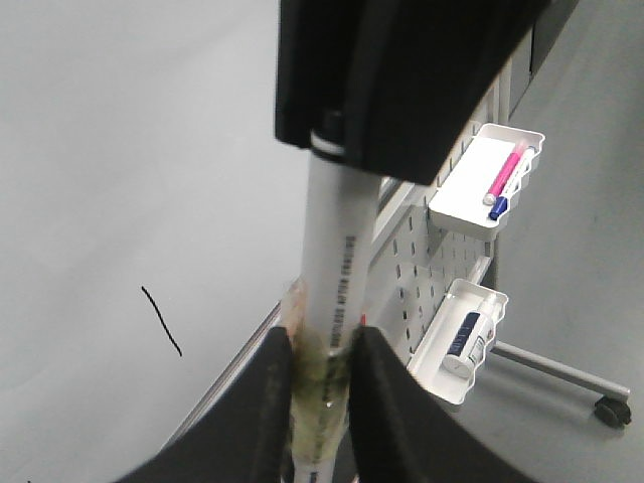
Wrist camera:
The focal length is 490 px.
### Is the surface at (85, 330) out past 13 centimeters from the camera?
Yes.

### Does the surface at (508, 196) sit beyond the 130 centimeters mark from the camera?
No.

### Depth check: is the surface at (549, 88) in front of the surface at (97, 202) from the camera's point of view?
No.

### what depth is the surface at (111, 205) at
I need it in centimeters. Reply in plain English.
About 23.8 centimeters.

